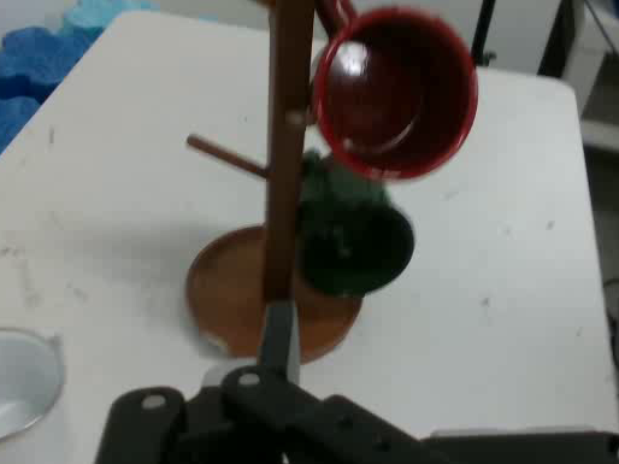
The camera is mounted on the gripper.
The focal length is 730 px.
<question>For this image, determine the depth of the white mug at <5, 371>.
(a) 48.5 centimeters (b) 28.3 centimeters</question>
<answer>a</answer>
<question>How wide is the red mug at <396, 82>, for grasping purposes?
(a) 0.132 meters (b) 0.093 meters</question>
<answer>b</answer>
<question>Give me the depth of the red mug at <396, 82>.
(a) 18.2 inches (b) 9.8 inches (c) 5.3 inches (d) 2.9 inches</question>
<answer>a</answer>
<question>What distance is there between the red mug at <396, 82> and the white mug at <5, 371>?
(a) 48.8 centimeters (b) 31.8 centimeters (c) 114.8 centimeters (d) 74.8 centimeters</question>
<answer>b</answer>
